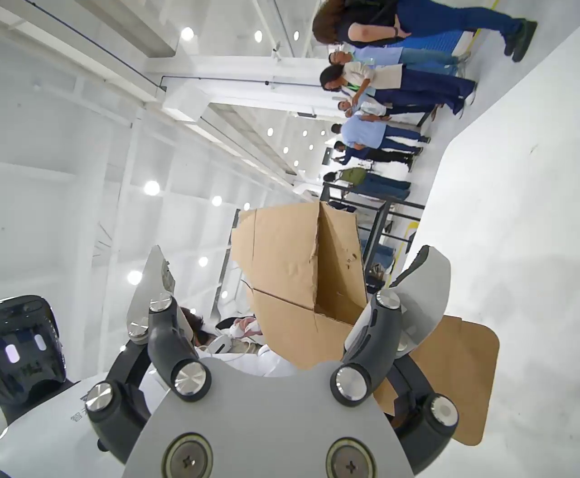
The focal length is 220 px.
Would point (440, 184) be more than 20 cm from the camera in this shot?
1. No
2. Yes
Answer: 2
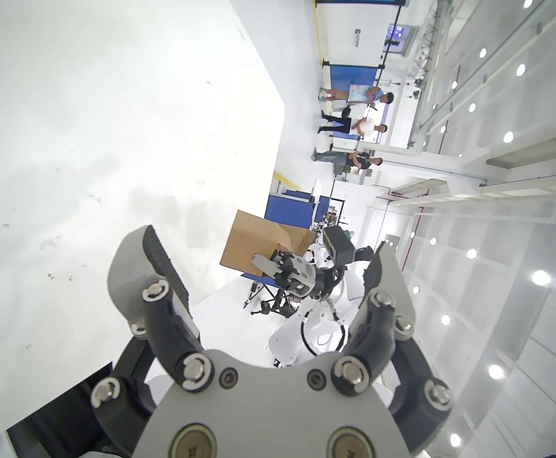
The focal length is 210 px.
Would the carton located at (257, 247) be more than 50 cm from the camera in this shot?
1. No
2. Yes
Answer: 1
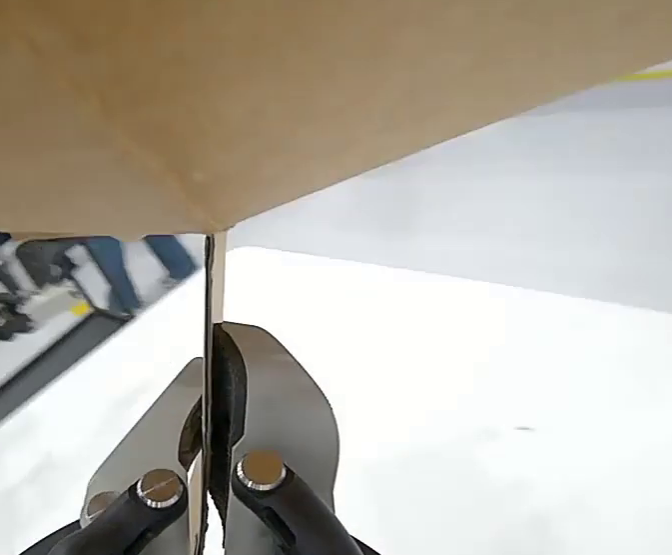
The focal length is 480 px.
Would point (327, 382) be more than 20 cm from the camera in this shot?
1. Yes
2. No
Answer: 1
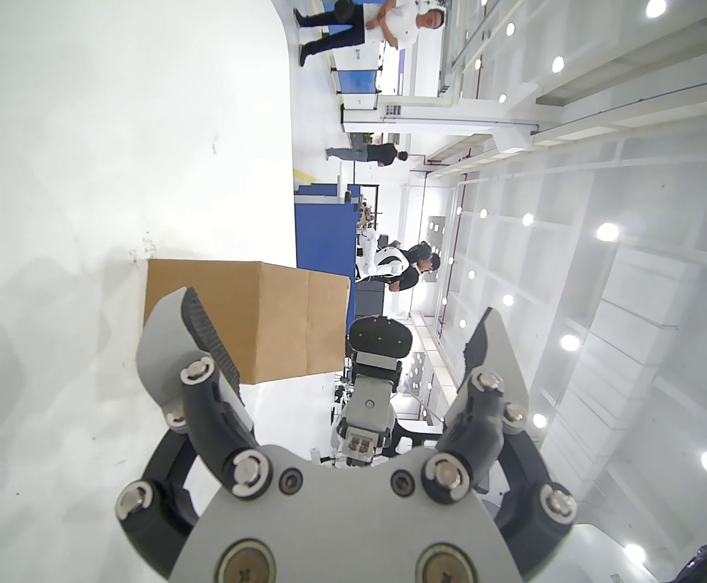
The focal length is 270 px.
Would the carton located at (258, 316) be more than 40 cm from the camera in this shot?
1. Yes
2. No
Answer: 2
